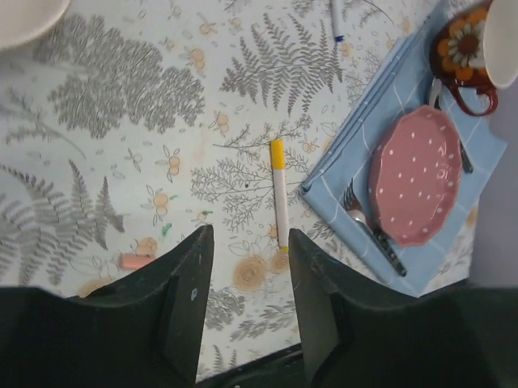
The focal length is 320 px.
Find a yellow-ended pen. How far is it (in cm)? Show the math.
Position in the image: (278, 149)
Opposite edges: (276, 140), (284, 250)
Size in pixels = √((284 - 276)² + (250 - 140)²) = 110 px
Real size ≈ 12.3 cm
Depth = focal length · real size / size in pixels = 320 · 12.3 / 110 = 35.8 cm
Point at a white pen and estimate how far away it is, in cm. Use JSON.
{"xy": [337, 28], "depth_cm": 34.8}
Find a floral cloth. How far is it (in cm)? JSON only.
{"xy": [142, 112], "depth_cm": 26.3}
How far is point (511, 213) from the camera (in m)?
0.576
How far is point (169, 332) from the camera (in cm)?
7.2
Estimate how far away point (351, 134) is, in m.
0.370
